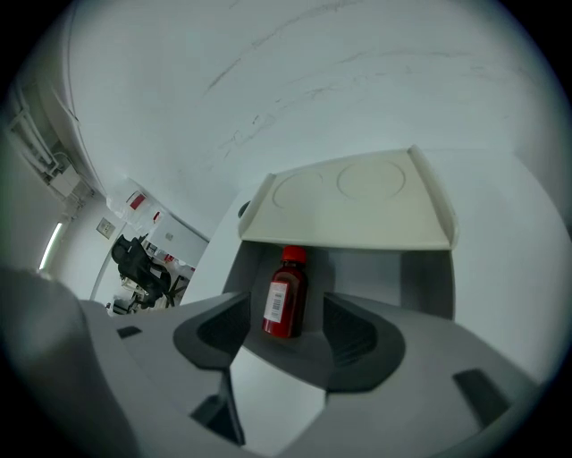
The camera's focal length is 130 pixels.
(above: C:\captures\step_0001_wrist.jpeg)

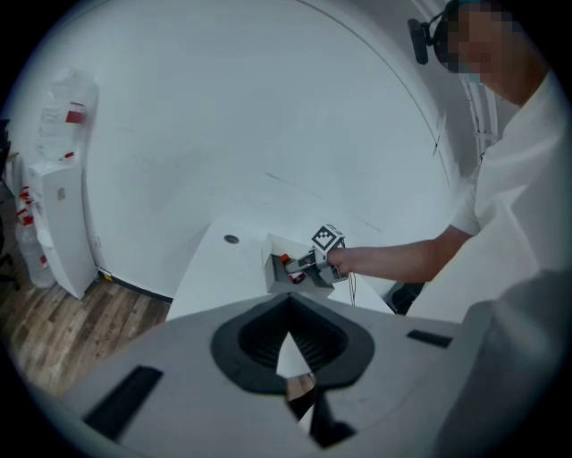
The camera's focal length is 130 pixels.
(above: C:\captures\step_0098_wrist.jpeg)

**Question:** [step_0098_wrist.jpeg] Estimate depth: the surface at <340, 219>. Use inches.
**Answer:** It's about 30.9 in away.

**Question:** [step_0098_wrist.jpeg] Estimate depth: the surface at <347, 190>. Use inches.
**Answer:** That's 28.1 in.

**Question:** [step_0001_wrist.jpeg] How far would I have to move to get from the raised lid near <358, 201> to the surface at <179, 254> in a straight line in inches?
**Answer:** Approximately 49.8 in.

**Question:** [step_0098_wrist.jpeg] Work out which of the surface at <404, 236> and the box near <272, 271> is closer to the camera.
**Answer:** That's the box near <272, 271>.

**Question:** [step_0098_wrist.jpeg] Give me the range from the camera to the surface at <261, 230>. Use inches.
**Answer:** It's roughly 26.8 in from the lens.

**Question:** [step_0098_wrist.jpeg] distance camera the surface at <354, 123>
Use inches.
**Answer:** It's about 21.8 in away.

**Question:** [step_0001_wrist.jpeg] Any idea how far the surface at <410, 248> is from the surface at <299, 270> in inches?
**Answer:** I'd say 4.6 in.

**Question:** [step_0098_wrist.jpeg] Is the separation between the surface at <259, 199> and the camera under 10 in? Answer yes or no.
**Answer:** no

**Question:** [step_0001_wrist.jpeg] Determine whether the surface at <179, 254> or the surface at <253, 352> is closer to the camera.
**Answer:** Pretty sure it's the surface at <253, 352>.

